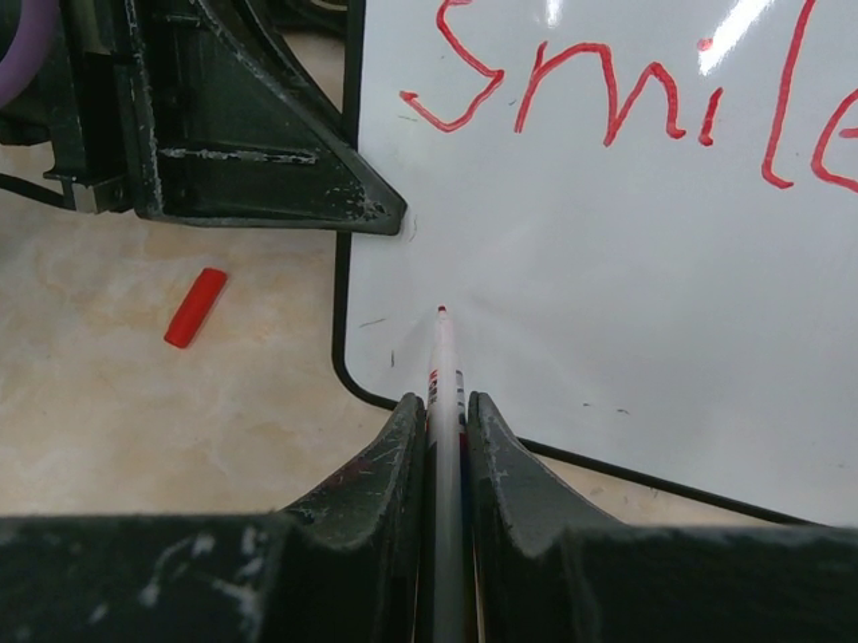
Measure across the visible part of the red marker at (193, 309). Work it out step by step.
Actual size ≈ 4.2 cm
Edges: (173, 344), (218, 269)
Size in the image = √((218 − 173)² + (344 − 269)²) = 87 px
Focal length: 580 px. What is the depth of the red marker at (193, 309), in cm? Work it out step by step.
Depth = focal length × actual size ÷ size in the image = 580 × 4.2 ÷ 87 = 28.0 cm
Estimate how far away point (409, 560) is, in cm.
8.3
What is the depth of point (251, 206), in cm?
20.1
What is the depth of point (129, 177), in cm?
18.5
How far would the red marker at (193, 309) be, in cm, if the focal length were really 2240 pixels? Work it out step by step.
Depth = focal length × actual size ÷ size in the image = 2240 × 4.2 ÷ 87 = 108.1 cm
